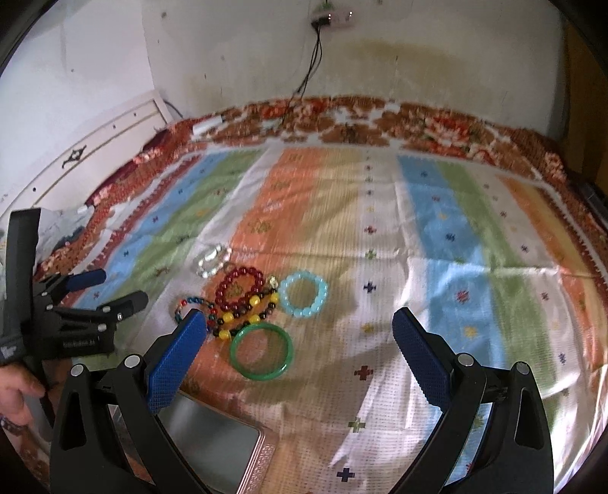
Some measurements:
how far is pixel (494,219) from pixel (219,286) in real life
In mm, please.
537mm

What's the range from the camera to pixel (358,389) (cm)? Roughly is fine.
20cm

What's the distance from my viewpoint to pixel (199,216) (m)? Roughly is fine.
0.44m

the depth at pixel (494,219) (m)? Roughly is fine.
0.37m

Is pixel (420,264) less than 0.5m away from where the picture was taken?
yes

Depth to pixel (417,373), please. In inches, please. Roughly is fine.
3in

